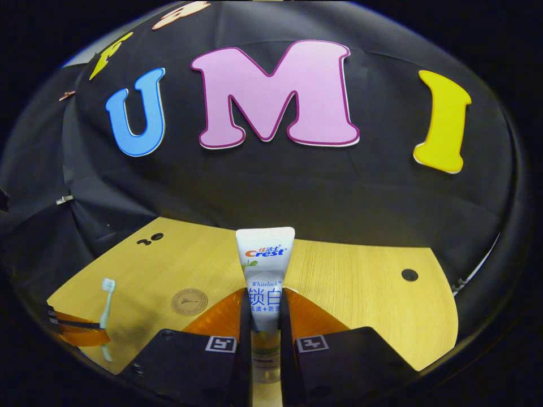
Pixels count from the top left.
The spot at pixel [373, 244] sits 19 inches from the camera.
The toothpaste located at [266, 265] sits 5 inches from the camera.
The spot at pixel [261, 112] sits 13 inches from the camera.
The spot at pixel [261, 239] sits 5 inches from the camera.
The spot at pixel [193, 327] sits 3 inches from the camera.
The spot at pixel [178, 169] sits 19 inches from the camera.
